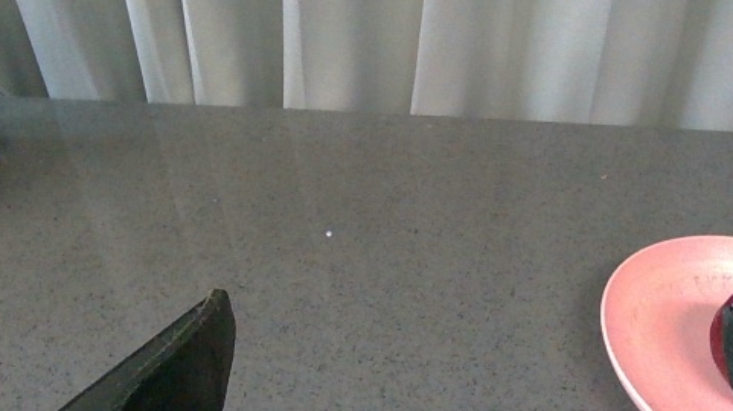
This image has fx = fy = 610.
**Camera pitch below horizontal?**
approx. 33°

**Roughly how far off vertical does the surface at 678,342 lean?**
approx. 88°

